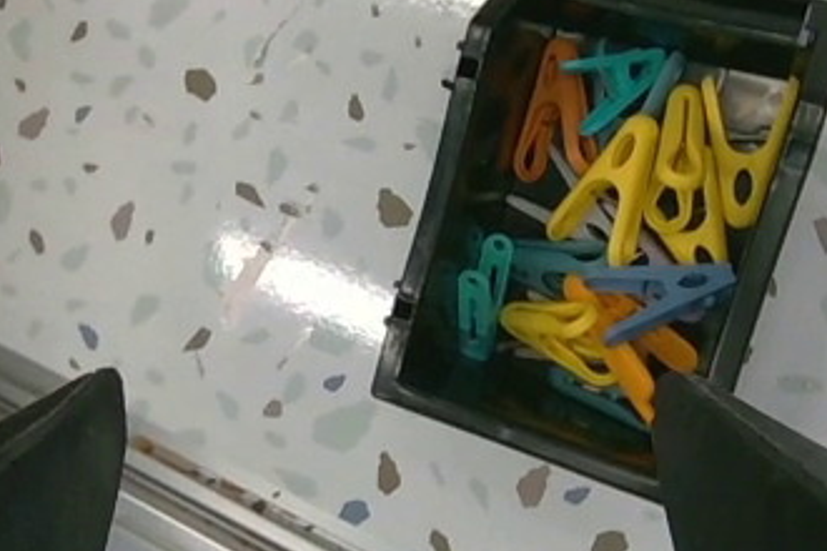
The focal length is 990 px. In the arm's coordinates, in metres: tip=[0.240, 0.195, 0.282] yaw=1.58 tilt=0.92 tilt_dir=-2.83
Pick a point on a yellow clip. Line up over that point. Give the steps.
Yellow clip: at (622, 166)
Spot straight below the gripper: (624, 317)
Error right in the picture: about -0.002 m
Error up in the picture: about 0.056 m
Picture right, in the arm's axes = (cos(yaw), sin(yaw)) = (cos(1.58), sin(1.58)) = (-0.009, 1.000)
Picture up, in the arm's axes = (-sin(yaw), cos(yaw)) = (-1.000, -0.009)
Move = error right * picture right + error up * picture up = -0.002 * (-0.009, 1.000) + 0.056 * (-1.000, -0.009) = (-0.056, -0.003) m
Goal = tip + move = (0.240, 0.195) + (-0.056, -0.003) = (0.184, 0.192) m
Length of the move = sqrt((-0.056)^2 + (-0.003)^2) = 0.056 m
Lined up already (within 0.02 m)? 0.056 >= 0.02, so no
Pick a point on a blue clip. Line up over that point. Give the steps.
Blue clip: at (672, 291)
Spot straight below the gripper: (624, 317)
Error right in the picture: about 0.015 m
Error up in the picture: about 0.009 m
Picture right, in the arm's axes = (cos(yaw), sin(yaw)) = (cos(1.58), sin(1.58)) = (-0.009, 1.000)
Picture up, in the arm's axes = (-sin(yaw), cos(yaw)) = (-1.000, -0.009)
Move = error right * picture right + error up * picture up = 0.015 * (-0.009, 1.000) + 0.009 * (-1.000, -0.009) = (-0.009, 0.015) m
Goal = tip + move = (0.240, 0.195) + (-0.009, 0.015) = (0.231, 0.210) m
Length of the move = sqrt((-0.009)^2 + 0.015^2) = 0.017 m
Lined up already (within 0.02 m)? 0.017 < 0.02, so yes
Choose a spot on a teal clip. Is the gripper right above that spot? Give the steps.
Teal clip: at (484, 284)
Spot straight below the gripper: (624, 317)
Error right in the picture: about -0.055 m
Error up in the picture: about 0.012 m
Picture right, in the arm's axes = (cos(yaw), sin(yaw)) = (cos(1.58), sin(1.58)) = (-0.009, 1.000)
Picture up, in the arm's axes = (-sin(yaw), cos(yaw)) = (-1.000, -0.009)
Move = error right * picture right + error up * picture up = -0.055 * (-0.009, 1.000) + 0.012 * (-1.000, -0.009) = (-0.012, -0.055) m
Goal = tip + move = (0.240, 0.195) + (-0.012, -0.055) = (0.228, 0.140) m
Length of the move = sqrt((-0.012)^2 + (-0.055)^2) = 0.056 m
Lined up (within 0.02 m)? 0.056 >= 0.02, so no
